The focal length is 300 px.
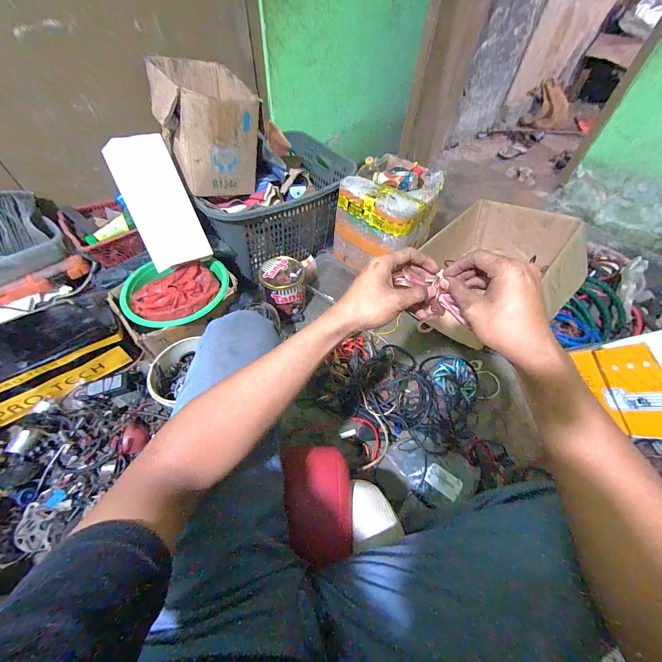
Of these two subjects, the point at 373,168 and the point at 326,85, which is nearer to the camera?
the point at 373,168

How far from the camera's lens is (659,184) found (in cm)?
115.5

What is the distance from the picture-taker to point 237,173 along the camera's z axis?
837 millimetres

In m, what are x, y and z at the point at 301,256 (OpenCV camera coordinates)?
(-0.109, -0.274, 1.085)

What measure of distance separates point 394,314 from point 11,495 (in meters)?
0.896

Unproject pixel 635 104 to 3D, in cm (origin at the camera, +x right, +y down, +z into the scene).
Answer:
(112.0, -83.6, 109.0)

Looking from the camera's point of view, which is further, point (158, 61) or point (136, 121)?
point (136, 121)

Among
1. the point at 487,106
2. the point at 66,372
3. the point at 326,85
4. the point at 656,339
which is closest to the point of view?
the point at 656,339

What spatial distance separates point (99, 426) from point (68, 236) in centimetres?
48.8

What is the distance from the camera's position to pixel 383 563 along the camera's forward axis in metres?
0.383

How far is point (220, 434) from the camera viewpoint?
0.303m

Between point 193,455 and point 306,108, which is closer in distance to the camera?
point 193,455

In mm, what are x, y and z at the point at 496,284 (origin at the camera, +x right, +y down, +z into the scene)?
(163, -46, 292)

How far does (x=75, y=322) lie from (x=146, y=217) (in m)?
0.316

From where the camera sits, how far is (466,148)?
6.459 ft

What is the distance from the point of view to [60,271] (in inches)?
30.59

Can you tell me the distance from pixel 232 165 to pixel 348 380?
2.216 feet

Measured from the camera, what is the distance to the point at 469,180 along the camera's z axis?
168.0cm

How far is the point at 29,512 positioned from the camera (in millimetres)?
624

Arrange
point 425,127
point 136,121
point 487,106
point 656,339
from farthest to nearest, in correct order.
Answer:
point 487,106 → point 425,127 → point 136,121 → point 656,339

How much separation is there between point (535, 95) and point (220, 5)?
7.132ft

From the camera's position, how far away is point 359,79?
1.209 metres

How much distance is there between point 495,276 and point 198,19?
1104mm
